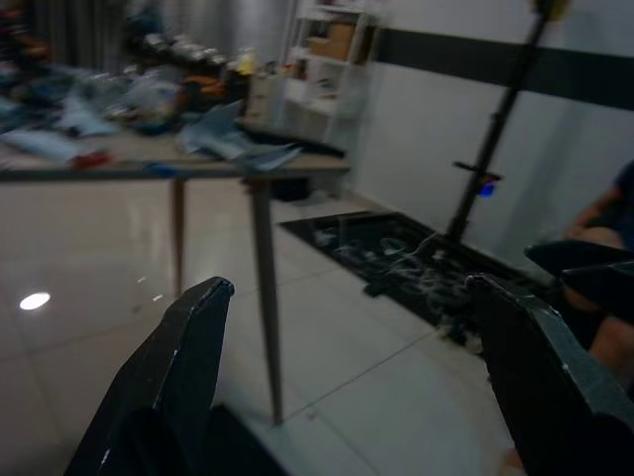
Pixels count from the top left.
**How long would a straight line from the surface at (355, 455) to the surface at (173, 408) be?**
Roughly 112.1 centimeters

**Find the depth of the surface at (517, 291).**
Roughly 9.2 centimeters

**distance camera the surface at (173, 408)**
Roughly 7.0 centimeters

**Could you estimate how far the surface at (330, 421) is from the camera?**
Roughly 112.7 centimeters

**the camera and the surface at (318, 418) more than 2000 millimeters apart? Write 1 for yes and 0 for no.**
0

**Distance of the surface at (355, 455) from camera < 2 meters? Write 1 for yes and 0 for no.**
1

